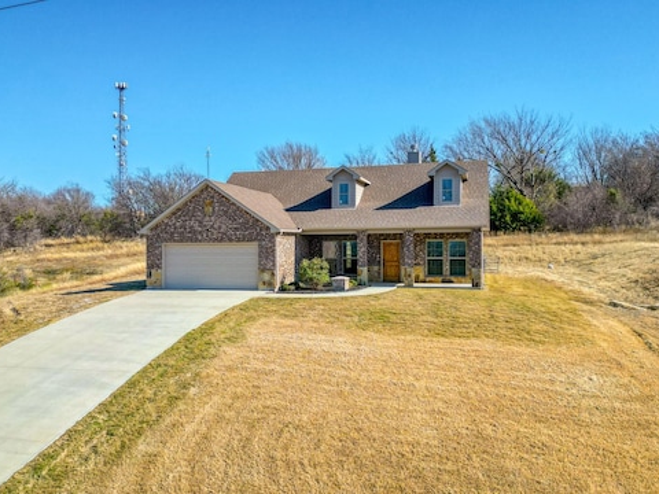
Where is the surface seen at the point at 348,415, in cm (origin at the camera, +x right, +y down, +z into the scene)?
(31, 290, 837)

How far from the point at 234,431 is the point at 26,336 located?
8.06 m

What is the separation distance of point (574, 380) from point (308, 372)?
5.44 meters

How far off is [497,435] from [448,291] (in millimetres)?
11328

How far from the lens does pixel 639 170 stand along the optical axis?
4432 centimetres

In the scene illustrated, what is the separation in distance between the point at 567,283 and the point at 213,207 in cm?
1744

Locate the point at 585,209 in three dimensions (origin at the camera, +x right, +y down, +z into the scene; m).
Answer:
(20.50, -3.04, 40.60)

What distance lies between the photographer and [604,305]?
63.6ft

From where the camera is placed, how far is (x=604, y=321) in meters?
16.1

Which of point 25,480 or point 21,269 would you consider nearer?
point 25,480

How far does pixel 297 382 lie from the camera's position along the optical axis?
9.63 meters

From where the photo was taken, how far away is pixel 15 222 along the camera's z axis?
45.3m

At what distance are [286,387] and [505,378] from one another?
4533 millimetres

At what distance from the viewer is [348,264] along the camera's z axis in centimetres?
2265

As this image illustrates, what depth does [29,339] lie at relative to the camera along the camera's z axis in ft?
39.9

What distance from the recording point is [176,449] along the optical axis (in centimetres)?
726

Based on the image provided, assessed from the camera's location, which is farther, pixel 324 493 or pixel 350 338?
pixel 350 338

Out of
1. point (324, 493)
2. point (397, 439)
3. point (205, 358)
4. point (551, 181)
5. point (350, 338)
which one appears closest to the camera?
point (324, 493)

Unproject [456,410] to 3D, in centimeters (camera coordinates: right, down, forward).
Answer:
(220, 287, 865)

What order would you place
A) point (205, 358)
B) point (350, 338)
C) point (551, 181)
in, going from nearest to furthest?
point (205, 358) < point (350, 338) < point (551, 181)

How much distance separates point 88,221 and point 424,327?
46321 mm

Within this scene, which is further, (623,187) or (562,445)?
(623,187)

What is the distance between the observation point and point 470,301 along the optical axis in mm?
16955
